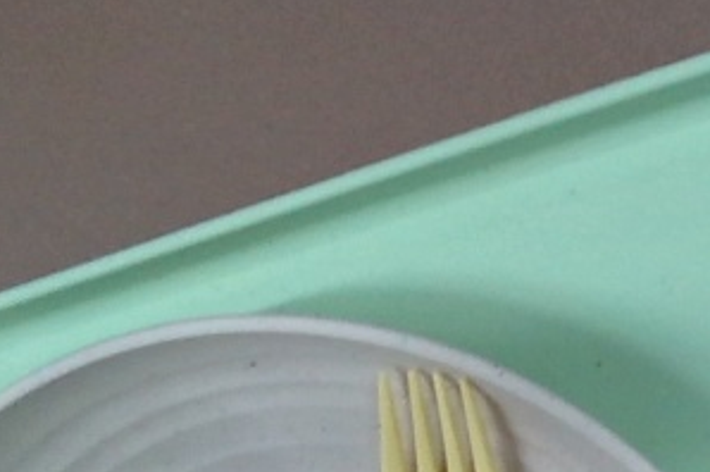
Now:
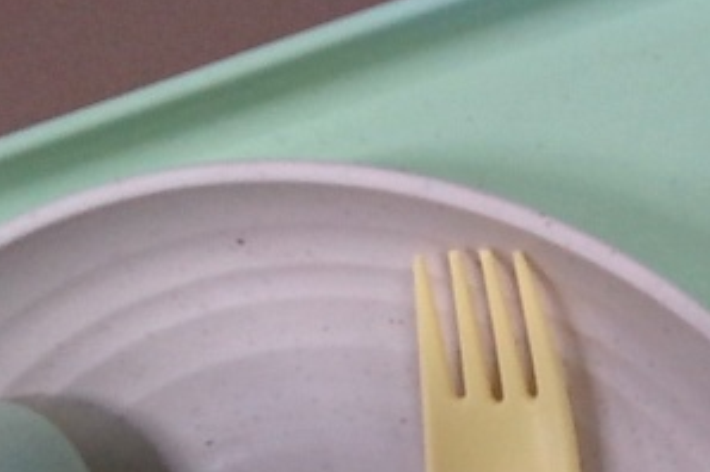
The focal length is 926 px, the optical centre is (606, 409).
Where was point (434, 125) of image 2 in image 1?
[343, 278]
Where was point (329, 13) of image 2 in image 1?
[255, 184]
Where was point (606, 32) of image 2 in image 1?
[480, 203]
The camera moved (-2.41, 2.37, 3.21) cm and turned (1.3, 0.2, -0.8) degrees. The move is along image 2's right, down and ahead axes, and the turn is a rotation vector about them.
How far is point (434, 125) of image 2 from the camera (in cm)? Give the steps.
Same point in image 1: (343, 278)
Lens distortion: small
Corrected for the turn = (343, 278) rotated by (-1.3, -0.2, 0.8) degrees = (342, 296)
Disparity in y = 296 - 125 = 171 px
Pixels from centre = 296 - 409 = -113 px
Depth = (focal length * move down - pixels from centre * move ahead) / disparity = (926 * 2.37 - (-113) * 3.21) / 171 = (2194.62 - (-362.73)) / 171 = 2557.35 / 171 = 15.0 cm
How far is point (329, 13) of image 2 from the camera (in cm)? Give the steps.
Same point in image 1: (255, 184)
Lens distortion: small
Corrected for the turn = (255, 184) rotated by (-1.3, -0.2, 0.8) degrees = (256, 201)
Disparity in y = 201 - 13 = 188 px
Pixels from centre = 201 - 409 = -208 px
Depth = (focal length * move down - pixels from centre * move ahead) / disparity = (926 * 2.37 - (-208) * 3.21) / 188 = (2194.62 - (-667.68)) / 188 = 2862.3 / 188 = 15.2 cm
